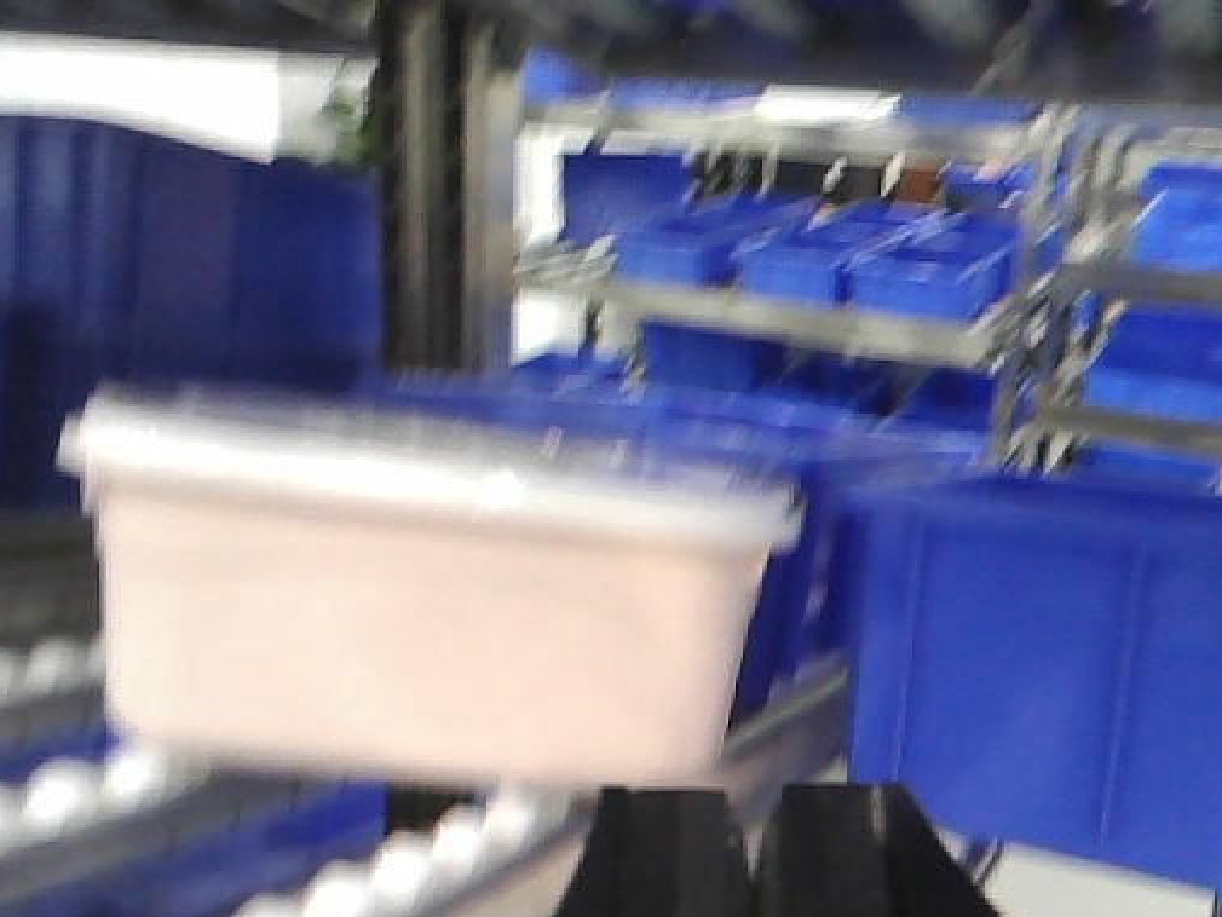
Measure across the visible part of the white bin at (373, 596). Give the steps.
Real size ≈ 27.3 cm
Edge pixels: (102, 567), (745, 636)
Size in the image = √((745 − 102)² + (636 − 567)²) = 647 px
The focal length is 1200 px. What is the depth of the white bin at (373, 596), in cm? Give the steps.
Distance = focal length × real size ÷ size in the image = 1200 × 27.3 ÷ 647 = 50.6 cm
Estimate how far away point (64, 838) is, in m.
0.48
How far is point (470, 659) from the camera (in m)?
0.53
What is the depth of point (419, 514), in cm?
50.3
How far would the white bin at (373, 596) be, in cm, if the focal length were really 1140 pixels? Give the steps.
Distance = focal length × real size ÷ size in the image = 1140 × 27.3 ÷ 647 = 48.1 cm
